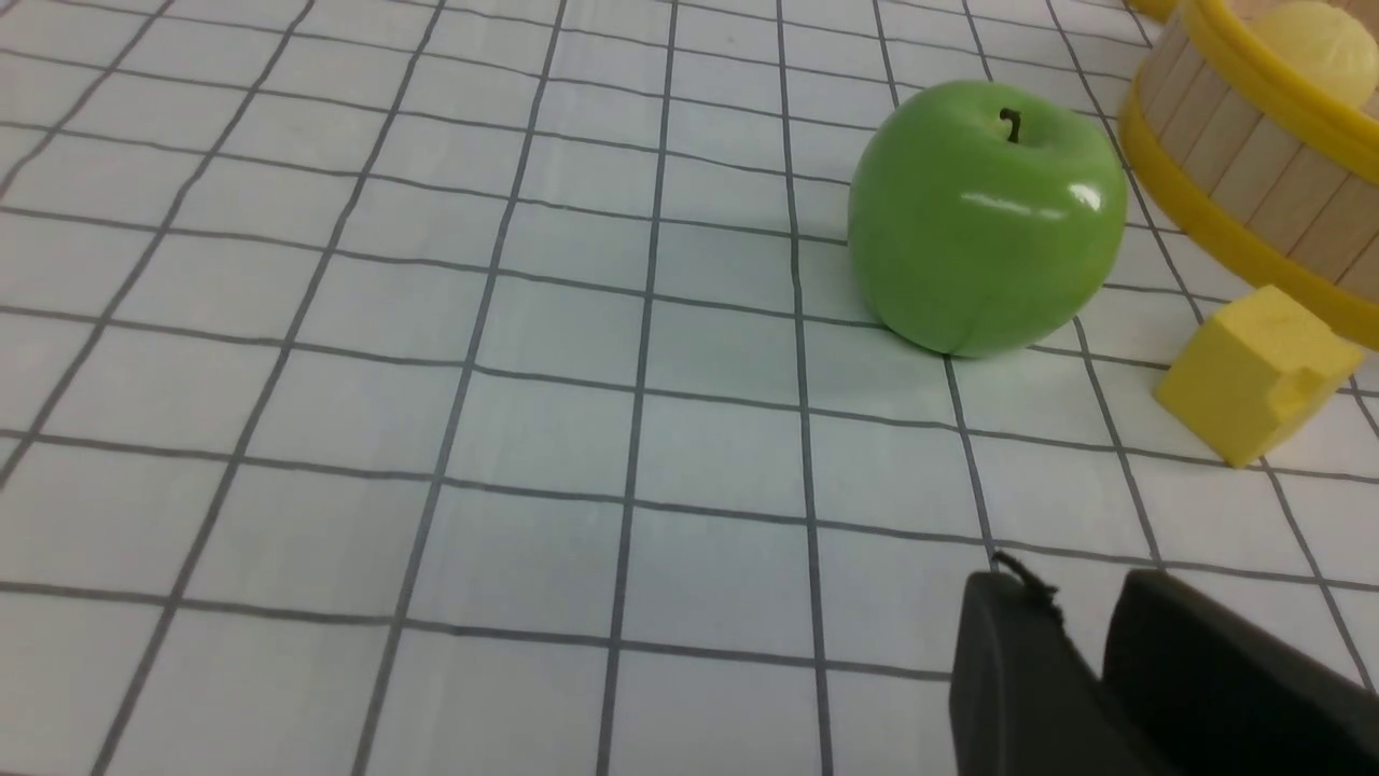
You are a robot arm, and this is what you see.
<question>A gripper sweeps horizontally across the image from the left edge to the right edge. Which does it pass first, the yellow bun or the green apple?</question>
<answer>The green apple</answer>
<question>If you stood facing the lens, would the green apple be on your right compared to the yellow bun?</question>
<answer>Yes</answer>
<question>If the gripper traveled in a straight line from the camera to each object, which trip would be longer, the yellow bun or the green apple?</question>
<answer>The yellow bun</answer>
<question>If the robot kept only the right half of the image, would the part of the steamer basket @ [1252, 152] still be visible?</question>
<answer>Yes</answer>
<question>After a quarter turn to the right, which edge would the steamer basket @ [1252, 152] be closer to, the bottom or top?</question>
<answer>Bottom</answer>
